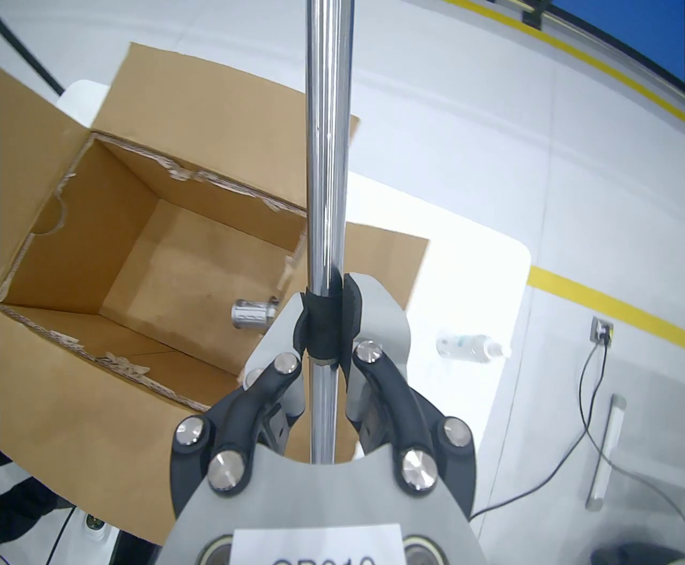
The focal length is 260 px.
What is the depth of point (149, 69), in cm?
28.7
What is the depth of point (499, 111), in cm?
128.9
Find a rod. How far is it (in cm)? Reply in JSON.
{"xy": [327, 134], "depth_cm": 9.2}
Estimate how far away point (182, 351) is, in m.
0.40
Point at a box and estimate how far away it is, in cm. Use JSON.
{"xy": [74, 252], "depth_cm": 32.0}
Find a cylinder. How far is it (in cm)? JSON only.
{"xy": [249, 313], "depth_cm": 36.4}
